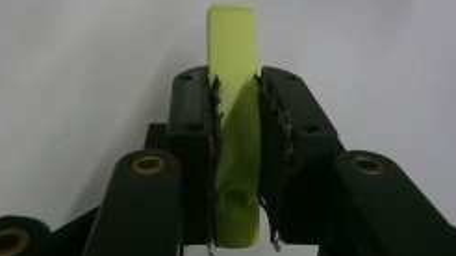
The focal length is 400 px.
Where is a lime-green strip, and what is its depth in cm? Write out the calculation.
Pixel: (230, 17)
Opposite edges: (230, 4), (239, 246)
Size in pixels = √((239 - 230)² + (246 - 4)²) = 242 px
Physical size ≈ 5.6 cm
Distance from the camera = focal length · physical size / size in pixels = 400 · 5.6 / 242 = 9.3 cm
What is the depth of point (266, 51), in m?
0.165
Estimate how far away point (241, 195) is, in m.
0.089
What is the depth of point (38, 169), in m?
0.142
